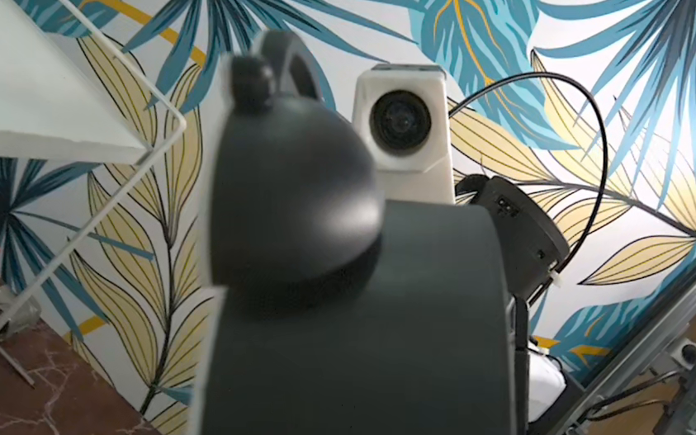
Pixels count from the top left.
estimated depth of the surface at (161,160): 0.769m
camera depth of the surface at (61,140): 0.227m
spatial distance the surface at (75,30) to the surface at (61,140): 0.616m
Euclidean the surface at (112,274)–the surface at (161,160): 0.163m
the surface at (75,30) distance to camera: 0.757m
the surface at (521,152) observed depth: 0.758m
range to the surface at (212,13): 0.753m
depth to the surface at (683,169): 0.763m
